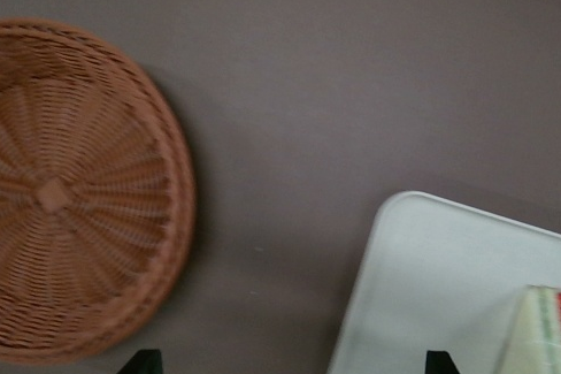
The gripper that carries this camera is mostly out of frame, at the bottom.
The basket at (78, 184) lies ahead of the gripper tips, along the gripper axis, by 0.262 m.
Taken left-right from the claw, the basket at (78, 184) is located 0.222 m left.
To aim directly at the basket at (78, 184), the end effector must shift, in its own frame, up.
